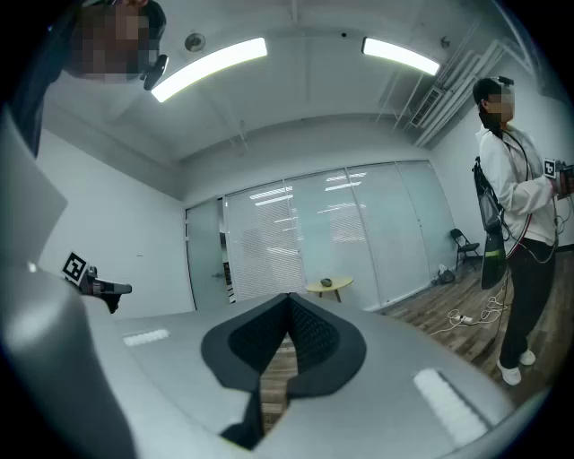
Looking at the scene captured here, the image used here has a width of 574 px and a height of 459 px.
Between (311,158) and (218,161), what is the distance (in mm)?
1897

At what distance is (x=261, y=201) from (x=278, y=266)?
3.692 feet

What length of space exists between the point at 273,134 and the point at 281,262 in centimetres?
251.0

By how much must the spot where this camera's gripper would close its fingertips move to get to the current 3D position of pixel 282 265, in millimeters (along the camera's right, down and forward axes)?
(-83, 546, 1933)

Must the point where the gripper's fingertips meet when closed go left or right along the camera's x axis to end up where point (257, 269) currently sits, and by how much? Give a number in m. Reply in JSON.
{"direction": "left", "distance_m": 0.484}

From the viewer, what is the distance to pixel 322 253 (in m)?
2.013

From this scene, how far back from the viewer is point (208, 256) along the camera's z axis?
2.217m

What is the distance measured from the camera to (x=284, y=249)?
6.836 feet

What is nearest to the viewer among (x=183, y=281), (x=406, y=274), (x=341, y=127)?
(x=406, y=274)

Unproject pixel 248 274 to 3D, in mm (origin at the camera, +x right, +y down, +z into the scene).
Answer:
(-642, 770, 2066)

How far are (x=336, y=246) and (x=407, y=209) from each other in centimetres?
152.3

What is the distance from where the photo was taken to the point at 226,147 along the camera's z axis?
8.311 ft

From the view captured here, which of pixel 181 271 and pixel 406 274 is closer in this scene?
pixel 406 274

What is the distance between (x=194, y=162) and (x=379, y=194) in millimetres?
3889

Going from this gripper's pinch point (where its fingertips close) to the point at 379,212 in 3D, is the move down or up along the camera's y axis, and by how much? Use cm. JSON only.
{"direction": "up", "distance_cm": 28.9}

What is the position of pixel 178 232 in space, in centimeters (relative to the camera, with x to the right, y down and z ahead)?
(-212.3, 10.9, 217.6)

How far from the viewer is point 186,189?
2.467 m

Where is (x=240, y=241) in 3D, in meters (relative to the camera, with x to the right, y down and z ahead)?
(-0.801, 0.244, 2.181)

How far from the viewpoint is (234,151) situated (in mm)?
2485

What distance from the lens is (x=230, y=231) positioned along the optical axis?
2233 millimetres

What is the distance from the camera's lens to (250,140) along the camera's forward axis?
249.6 cm

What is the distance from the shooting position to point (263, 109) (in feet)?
5.913

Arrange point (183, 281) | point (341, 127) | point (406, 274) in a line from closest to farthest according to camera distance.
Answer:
point (406, 274), point (183, 281), point (341, 127)

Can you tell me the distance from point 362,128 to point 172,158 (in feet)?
13.278

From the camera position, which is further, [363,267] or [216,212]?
[216,212]

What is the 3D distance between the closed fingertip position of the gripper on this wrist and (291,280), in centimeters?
202.6

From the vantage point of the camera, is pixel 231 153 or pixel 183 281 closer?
pixel 183 281
